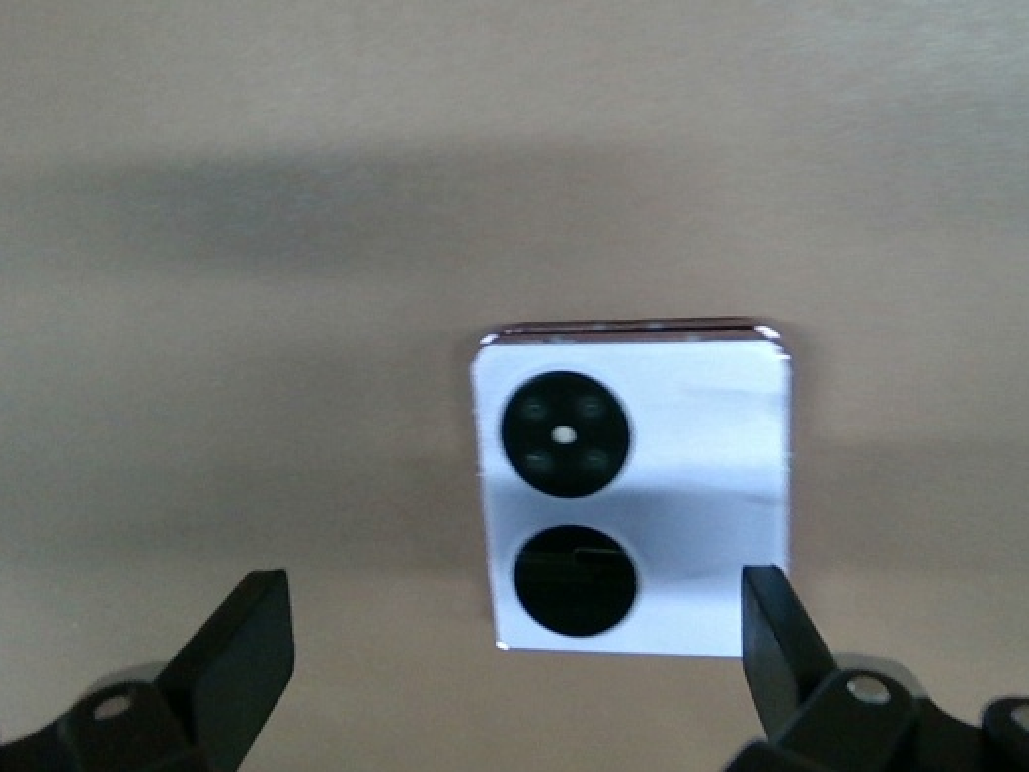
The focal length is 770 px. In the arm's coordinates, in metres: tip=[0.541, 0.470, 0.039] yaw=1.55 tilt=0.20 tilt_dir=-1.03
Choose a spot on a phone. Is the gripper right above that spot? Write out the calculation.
Phone: at (633, 488)
Where the gripper would land: (541, 520)
Offset right in the image ≈ 0.023 m
Offset up in the image ≈ 0.009 m
Image right, in the arm's axes = (cos(yaw), sin(yaw)) = (cos(1.55), sin(1.55)) = (0.021, 1.000)
Image up, in the arm's axes = (-sin(yaw), cos(yaw)) = (-1.000, 0.021)
Move = offset right * image right + offset up * image up = 0.023 * (0.021, 1.000) + 0.009 * (-1.000, 0.021) = (-0.009, 0.023) m
Target = tip + move = (0.541, 0.470) + (-0.009, 0.023) = (0.532, 0.493) m
Length of the move = sqrt((-0.009)^2 + 0.023^2) = 0.025 m
Lined up (within 0.02 m)? 0.025 >= 0.02, so no
